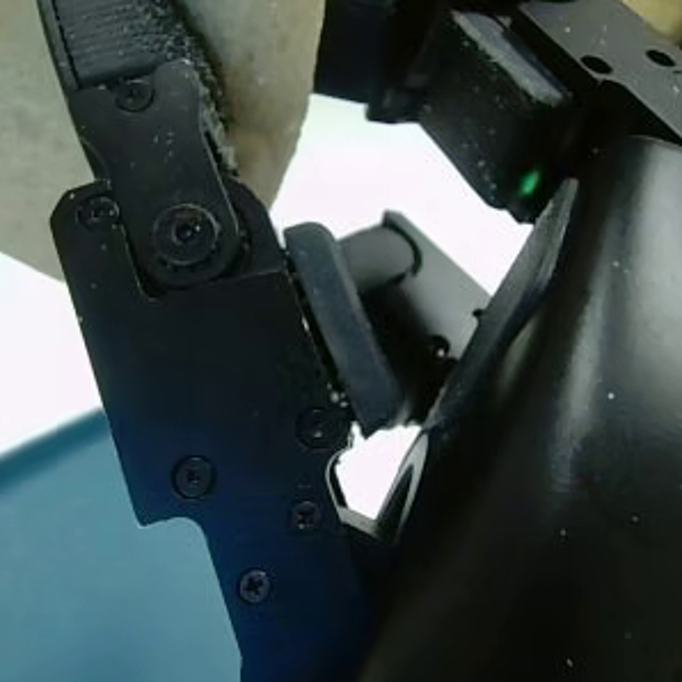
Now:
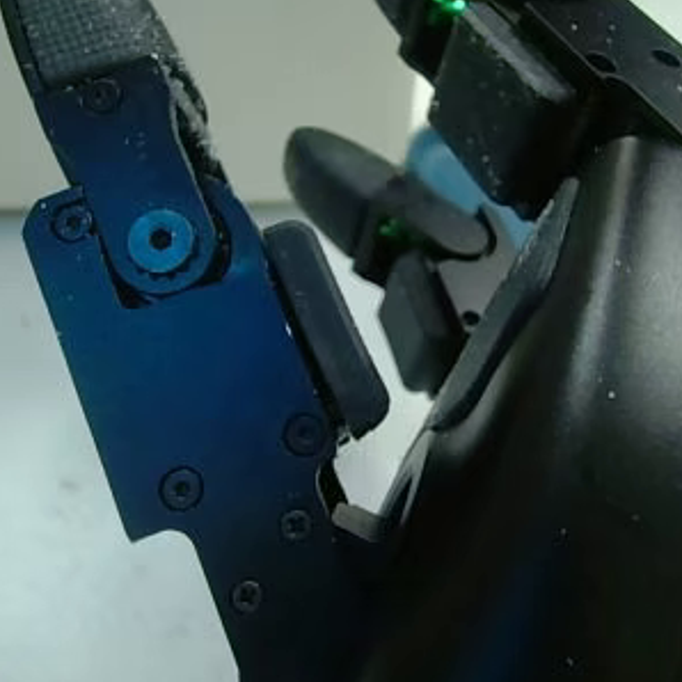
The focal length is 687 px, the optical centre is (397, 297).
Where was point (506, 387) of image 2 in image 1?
on the gripper
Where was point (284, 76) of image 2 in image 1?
out of view
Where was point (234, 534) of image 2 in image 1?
on the gripper
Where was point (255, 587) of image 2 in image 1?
on the gripper
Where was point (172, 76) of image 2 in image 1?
on the gripper
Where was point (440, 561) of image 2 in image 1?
on the gripper
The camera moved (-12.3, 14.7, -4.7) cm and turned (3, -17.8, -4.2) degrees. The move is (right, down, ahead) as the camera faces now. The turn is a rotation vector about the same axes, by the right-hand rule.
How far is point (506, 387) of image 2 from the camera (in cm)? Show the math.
In image 1: it moves with the camera, so can't triangulate
Depth by eye ≈ 6.4 cm
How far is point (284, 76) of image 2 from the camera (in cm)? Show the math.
In image 1: out of view, so can't triangulate
Depth by eye ≈ 21.1 cm
